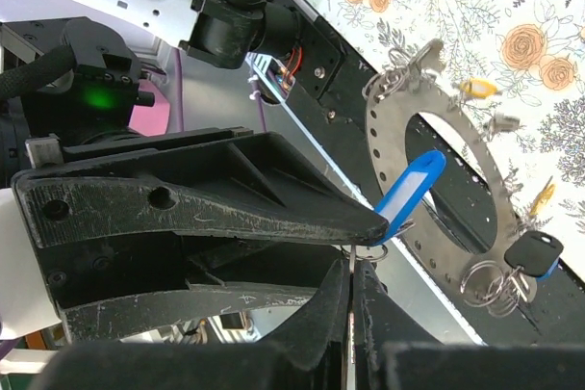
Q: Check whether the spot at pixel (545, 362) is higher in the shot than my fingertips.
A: No.
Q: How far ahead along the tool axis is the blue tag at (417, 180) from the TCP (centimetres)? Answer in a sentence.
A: The axial distance from the jaws to the blue tag at (417, 180) is 2.9 cm.
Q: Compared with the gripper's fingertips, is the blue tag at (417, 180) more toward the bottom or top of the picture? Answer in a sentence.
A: The blue tag at (417, 180) is closer to the top edge than the gripper's fingertips.
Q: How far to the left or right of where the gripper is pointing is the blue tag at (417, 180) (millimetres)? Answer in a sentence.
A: Centering the tool tip on the blue tag at (417, 180) calls for a sideways translation of 25 mm to the right.
